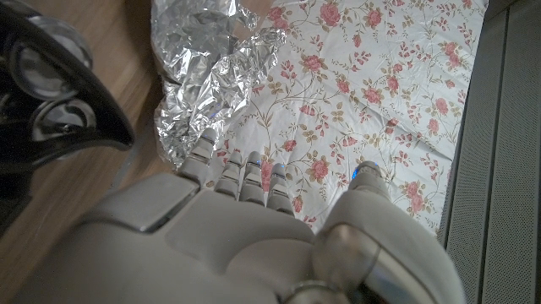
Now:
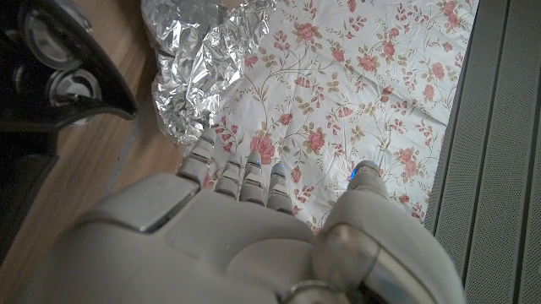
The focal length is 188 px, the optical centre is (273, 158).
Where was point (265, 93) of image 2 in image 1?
[269, 119]
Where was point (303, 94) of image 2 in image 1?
[308, 121]
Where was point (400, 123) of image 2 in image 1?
[405, 156]
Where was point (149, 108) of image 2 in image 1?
[149, 134]
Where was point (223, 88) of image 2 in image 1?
[228, 115]
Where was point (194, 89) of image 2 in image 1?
[199, 116]
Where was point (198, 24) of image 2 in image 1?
[208, 53]
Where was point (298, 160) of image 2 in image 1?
[301, 188]
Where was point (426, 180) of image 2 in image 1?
[433, 216]
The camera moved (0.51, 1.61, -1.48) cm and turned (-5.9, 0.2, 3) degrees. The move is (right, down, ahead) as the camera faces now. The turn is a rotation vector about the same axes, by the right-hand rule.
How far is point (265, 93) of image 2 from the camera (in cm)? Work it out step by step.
In image 1: (269, 119)
Lens distortion: small
Corrected for the turn = (269, 119) rotated by (5.9, -0.2, -3) degrees = (266, 99)
Parallax in y = 99 − 93 = 6 px, too small to triangulate
Depth ≈ 59.0 cm
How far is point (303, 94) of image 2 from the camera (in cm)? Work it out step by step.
In image 1: (308, 121)
Lens distortion: small
Corrected for the turn = (308, 121) rotated by (5.9, -0.2, -3) degrees = (306, 99)
Parallax in y = 99 − 94 = 5 px, too small to triangulate
Depth ≈ 62.5 cm
